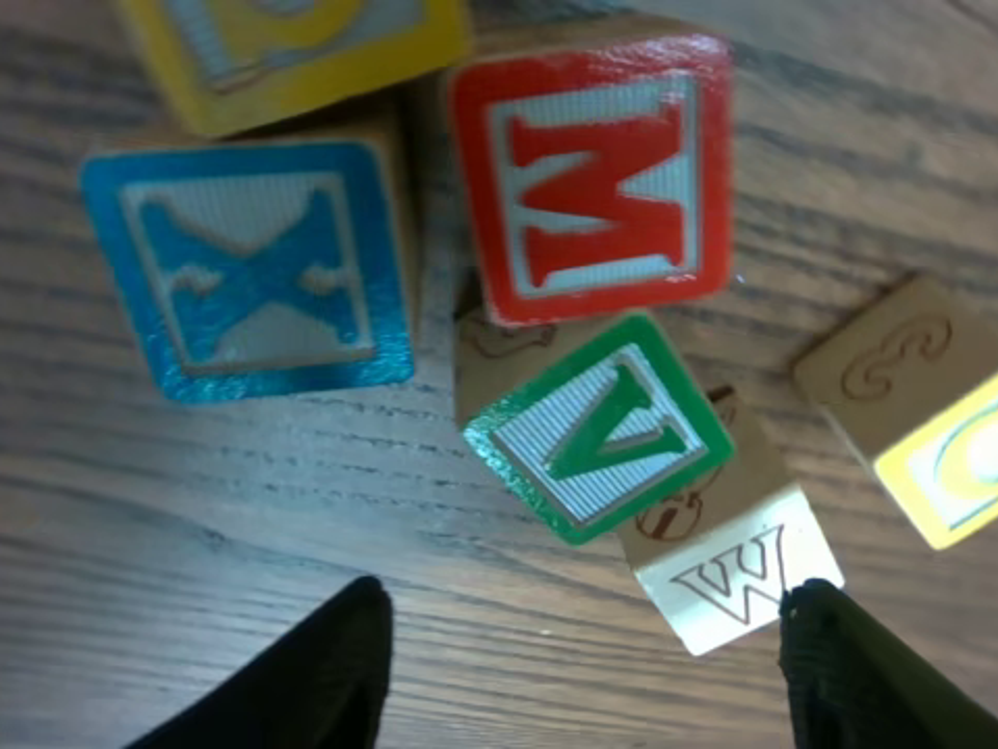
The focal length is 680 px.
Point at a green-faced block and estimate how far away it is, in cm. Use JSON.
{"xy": [591, 425], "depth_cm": 9.2}
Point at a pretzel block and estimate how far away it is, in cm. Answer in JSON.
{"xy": [934, 388], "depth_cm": 10.6}
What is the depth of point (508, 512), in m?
0.14
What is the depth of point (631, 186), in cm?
7.6
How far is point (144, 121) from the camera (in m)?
0.09
